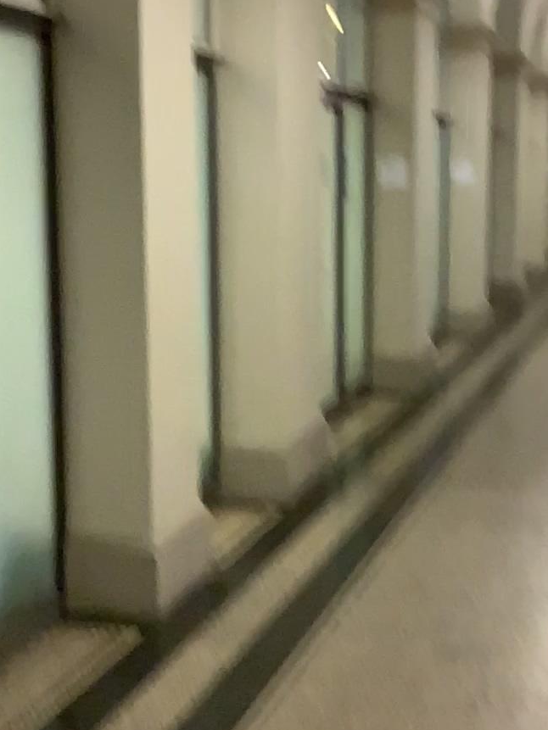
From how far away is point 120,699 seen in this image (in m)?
4.42

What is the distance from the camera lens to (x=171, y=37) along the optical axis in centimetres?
493

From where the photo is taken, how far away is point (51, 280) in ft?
16.0

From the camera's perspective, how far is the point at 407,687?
446 centimetres

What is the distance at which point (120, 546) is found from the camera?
5.04 m

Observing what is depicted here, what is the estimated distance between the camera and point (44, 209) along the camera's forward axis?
4832 millimetres

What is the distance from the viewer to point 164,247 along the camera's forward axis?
4.99m
